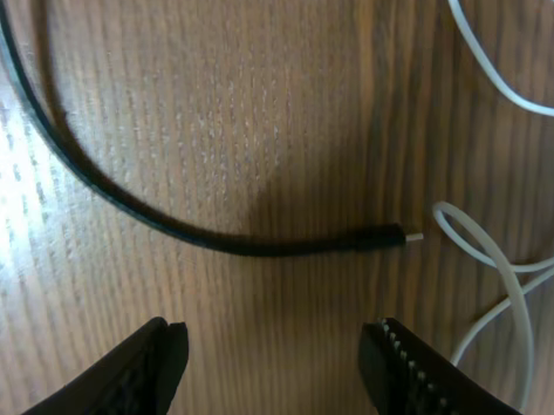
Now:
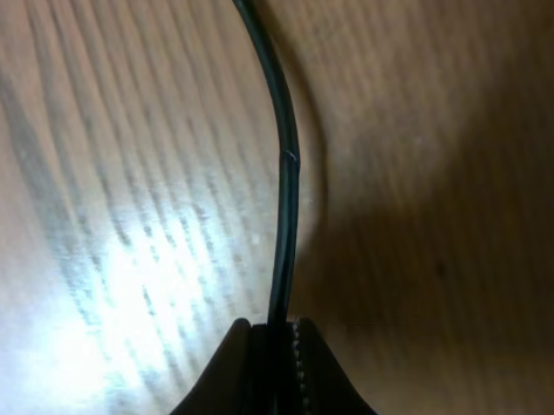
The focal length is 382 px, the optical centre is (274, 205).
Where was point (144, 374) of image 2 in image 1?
out of view
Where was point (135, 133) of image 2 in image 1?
out of view
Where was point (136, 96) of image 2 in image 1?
out of view
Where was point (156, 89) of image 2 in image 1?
out of view
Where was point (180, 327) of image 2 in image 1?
out of view
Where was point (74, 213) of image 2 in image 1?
out of view
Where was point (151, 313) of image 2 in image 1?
out of view
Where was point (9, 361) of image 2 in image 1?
out of view
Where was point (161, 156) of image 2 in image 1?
out of view
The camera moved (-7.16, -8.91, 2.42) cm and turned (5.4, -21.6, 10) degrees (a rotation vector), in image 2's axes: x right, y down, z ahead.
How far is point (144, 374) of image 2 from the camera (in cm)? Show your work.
In image 1: out of view, so can't triangulate
Estimated depth ≈ 11.6 cm
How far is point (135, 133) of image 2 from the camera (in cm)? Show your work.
In image 1: out of view, so can't triangulate
Estimated depth ≈ 10.6 cm
